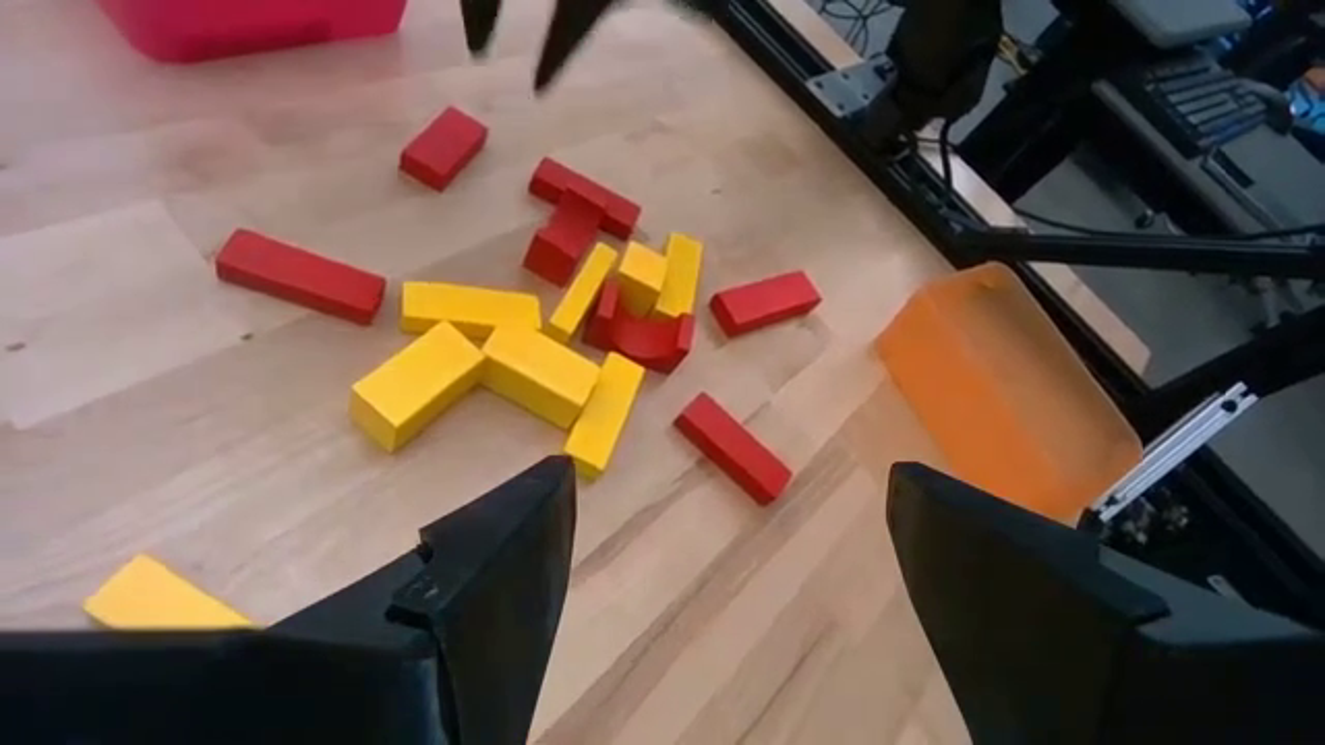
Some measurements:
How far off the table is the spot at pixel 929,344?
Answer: 4.2 centimetres
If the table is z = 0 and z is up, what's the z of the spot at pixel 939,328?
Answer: 5.5 centimetres
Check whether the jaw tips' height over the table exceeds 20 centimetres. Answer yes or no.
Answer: Yes
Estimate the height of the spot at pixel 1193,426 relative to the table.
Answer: 6.8 centimetres
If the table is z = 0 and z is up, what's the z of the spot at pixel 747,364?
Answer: 0.0 centimetres
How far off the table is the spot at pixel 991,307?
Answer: 5.4 centimetres
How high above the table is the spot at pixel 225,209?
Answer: 0.0 centimetres
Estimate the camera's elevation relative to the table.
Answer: 32.8 centimetres
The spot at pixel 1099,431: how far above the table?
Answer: 5.3 centimetres
